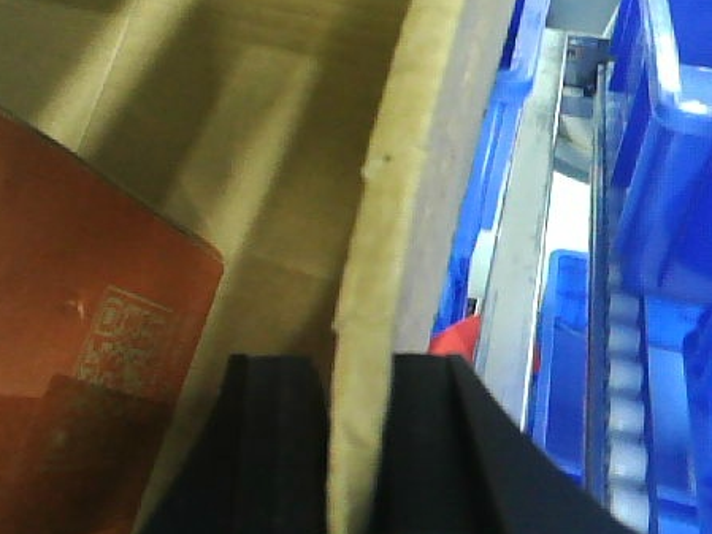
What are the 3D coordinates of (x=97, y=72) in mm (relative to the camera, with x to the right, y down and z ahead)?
(-101, -76, 299)

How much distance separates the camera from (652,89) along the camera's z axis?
1.597 ft

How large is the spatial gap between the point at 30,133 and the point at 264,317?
0.12m

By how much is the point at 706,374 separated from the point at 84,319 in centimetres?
43.4

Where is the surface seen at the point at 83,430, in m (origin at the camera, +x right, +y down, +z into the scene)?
(-0.074, 0.044, 0.215)

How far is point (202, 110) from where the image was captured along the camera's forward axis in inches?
11.42

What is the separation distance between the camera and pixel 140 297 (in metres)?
0.23

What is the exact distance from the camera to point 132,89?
0.966ft

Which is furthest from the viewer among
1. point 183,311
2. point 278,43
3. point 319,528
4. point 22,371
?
point 278,43

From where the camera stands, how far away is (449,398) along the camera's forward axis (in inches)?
3.98

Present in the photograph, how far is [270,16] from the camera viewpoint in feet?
0.98

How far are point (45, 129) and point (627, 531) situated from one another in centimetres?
28.7

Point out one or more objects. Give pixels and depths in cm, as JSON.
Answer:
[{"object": "brown cardboard box wall", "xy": [432, 81], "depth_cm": 9.5}]

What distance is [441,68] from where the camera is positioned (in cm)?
9.6

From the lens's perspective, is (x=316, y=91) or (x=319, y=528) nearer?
(x=319, y=528)

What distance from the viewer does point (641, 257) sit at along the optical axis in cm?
57.9

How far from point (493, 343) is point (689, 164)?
16.8 centimetres
